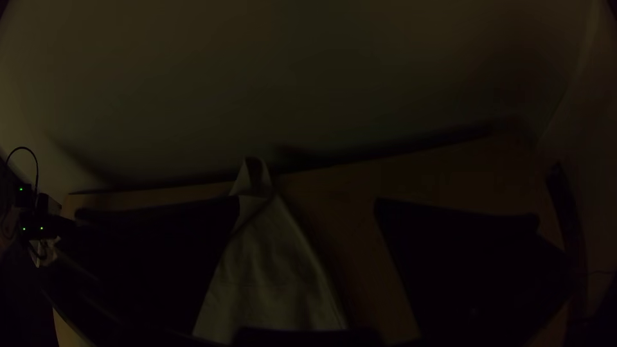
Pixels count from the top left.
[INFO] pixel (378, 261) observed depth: 8 inches
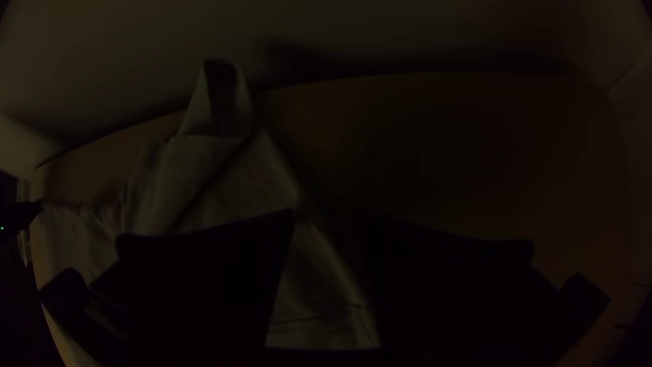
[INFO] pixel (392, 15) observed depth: 5 inches
